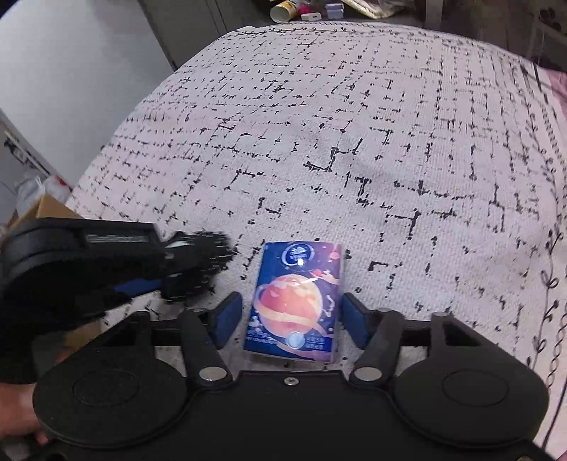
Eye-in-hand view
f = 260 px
Query: Checking: how far is the tissue pack at pixel (296, 298) from my camera right now?
Result: 13.0 cm
Query: How far away does the point at (421, 327) sit from the point where this was shot?
Result: 7.9 cm
Query: Depth to the point at (173, 44), please.
Result: 111.0 cm
Query: Which of the point at (442, 272) and the point at (122, 51) is the camera farther from?
Result: the point at (122, 51)
Query: Who is nearer to the camera, the point at (185, 122) or the point at (309, 234)?
Result: the point at (309, 234)
